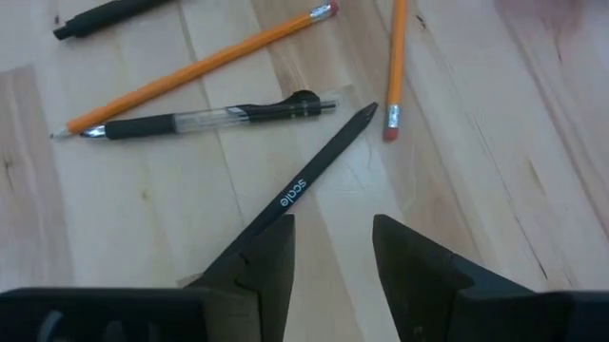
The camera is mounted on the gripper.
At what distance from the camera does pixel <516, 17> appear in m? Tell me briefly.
Somewhere near 0.202 meters.
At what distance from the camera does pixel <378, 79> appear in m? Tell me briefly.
Somewhere near 0.190 meters.
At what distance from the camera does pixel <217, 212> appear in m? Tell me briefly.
Somewhere near 0.172 meters.
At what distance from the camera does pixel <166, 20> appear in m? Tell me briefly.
Somewhere near 0.193 meters.
